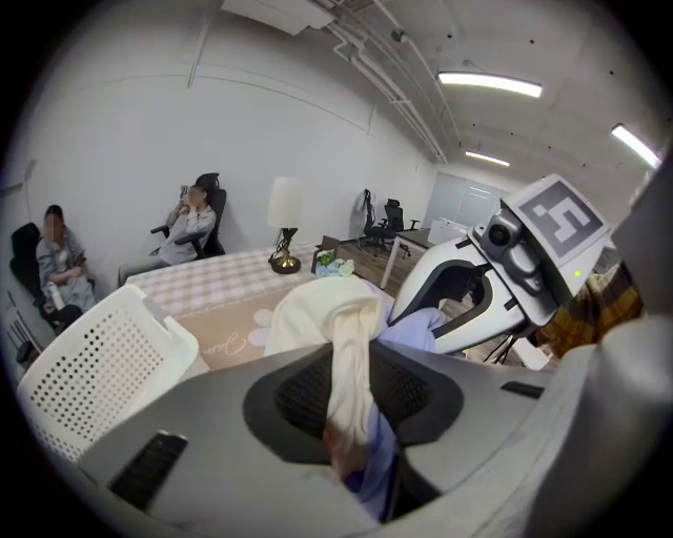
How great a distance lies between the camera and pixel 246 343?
0.319 m

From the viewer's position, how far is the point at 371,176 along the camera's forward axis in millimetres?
2654

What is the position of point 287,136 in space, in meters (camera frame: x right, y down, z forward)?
(-0.630, -1.393, 1.391)

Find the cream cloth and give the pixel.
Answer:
(339, 316)

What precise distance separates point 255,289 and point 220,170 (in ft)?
4.629

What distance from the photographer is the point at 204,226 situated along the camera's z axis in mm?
847

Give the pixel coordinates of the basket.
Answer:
(96, 369)

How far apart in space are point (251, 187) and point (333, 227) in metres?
1.410

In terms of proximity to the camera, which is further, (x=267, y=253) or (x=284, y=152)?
(x=284, y=152)

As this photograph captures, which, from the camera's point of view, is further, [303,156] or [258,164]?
[303,156]

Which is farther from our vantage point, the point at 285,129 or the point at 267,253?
the point at 285,129

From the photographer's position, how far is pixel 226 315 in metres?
0.363

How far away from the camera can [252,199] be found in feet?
4.852

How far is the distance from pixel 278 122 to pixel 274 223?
156.3 centimetres

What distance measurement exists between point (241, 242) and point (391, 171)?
10.094 ft

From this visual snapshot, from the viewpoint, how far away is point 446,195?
417.8 cm

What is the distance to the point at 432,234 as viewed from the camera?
1.658m

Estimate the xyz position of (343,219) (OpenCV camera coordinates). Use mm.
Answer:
(-38, -766, 2639)

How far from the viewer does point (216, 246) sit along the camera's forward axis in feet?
3.140
